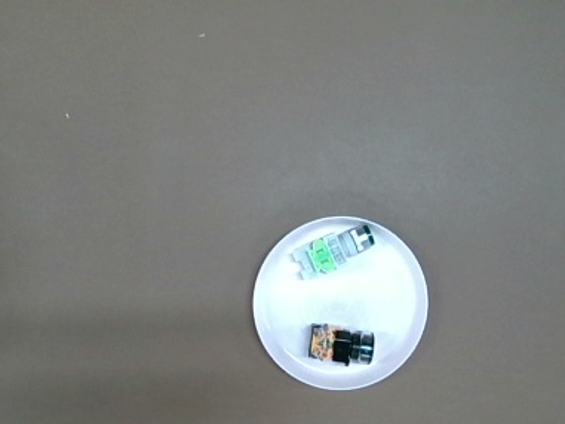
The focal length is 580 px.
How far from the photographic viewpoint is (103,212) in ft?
2.03

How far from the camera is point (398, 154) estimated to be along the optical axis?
0.63m

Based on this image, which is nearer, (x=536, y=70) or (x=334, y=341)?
(x=334, y=341)

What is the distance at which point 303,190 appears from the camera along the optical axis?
623 mm

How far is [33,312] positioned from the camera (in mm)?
614

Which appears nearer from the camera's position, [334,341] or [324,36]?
[334,341]

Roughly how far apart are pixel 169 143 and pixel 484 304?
383 mm

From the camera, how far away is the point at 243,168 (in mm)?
623

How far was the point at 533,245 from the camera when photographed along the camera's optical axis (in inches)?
24.59

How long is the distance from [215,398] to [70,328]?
6.96 inches

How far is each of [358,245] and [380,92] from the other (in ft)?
0.55

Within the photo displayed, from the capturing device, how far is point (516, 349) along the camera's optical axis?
0.62m

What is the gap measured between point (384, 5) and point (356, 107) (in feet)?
0.36

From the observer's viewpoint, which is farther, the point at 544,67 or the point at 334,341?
the point at 544,67

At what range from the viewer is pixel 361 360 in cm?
59.3

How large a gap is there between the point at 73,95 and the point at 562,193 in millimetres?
537

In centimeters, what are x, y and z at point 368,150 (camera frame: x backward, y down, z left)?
(-62.5, -6.5, -9.2)

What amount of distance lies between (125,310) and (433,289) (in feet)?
1.10

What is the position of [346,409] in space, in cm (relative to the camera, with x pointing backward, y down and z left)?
(-61.6, 21.8, -7.0)

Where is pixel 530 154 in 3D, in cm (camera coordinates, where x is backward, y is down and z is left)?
(-62.8, -6.0, -26.6)

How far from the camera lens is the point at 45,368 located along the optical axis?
0.61m
